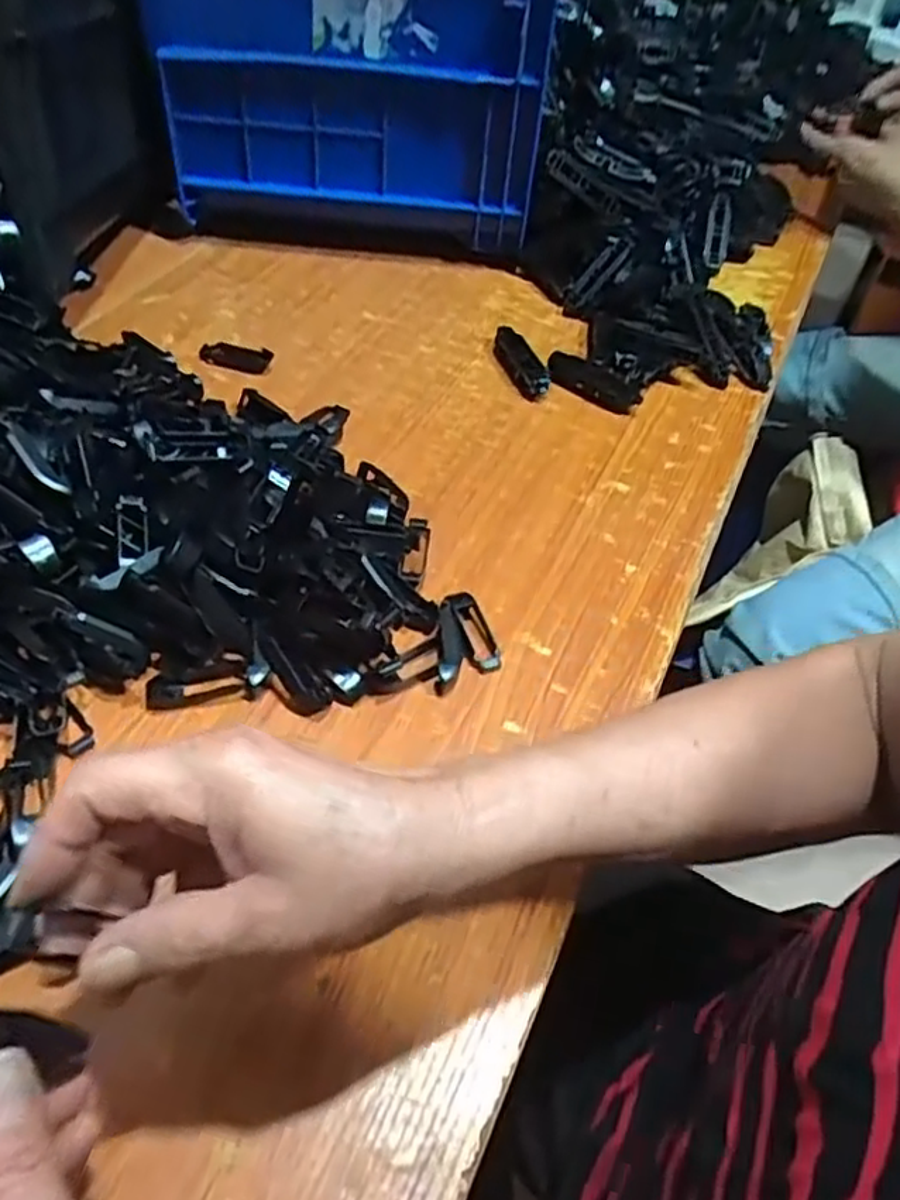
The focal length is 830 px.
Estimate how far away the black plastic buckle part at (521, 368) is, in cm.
64.9
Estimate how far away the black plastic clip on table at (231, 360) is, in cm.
63.3
